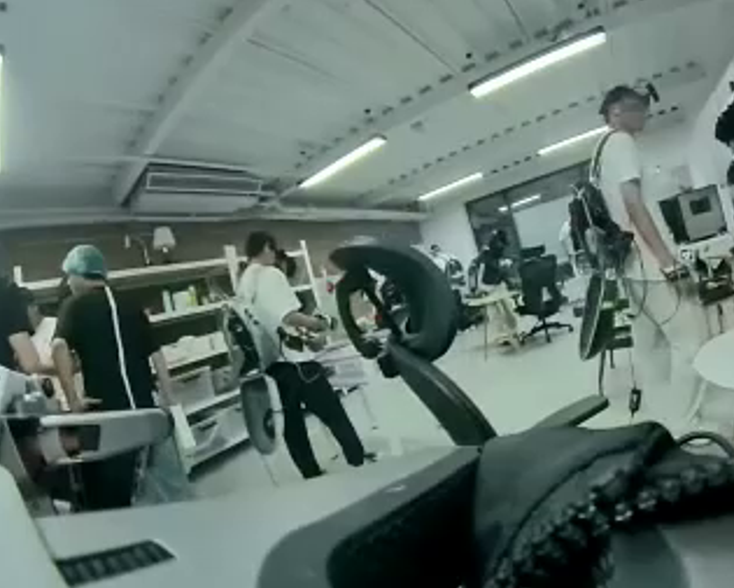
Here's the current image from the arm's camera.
Tell me the distance from the viewpoint to pixel <476, 369>. (Unit: metres)
3.68 m

Please determine how far apart pixel <490, 103> and pixel <234, 106> are. (Unit: metres)
2.71 m

Could you work out the distance between pixel <546, 355> and pixel <236, 106>, in metres?
3.73 m

Identify the one closer to the camera: pixel <236, 106> or pixel <252, 162>.
pixel <236, 106>

Estimate the camera's range to pixel <546, 355>. (Unit: metres)
3.24 m

